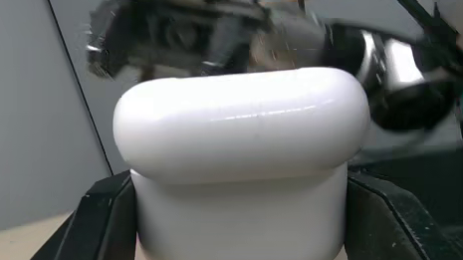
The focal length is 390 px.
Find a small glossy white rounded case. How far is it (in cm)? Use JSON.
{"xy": [237, 158], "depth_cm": 7.7}
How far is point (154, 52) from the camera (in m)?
0.176
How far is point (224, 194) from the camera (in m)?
0.086
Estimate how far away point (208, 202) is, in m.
0.087
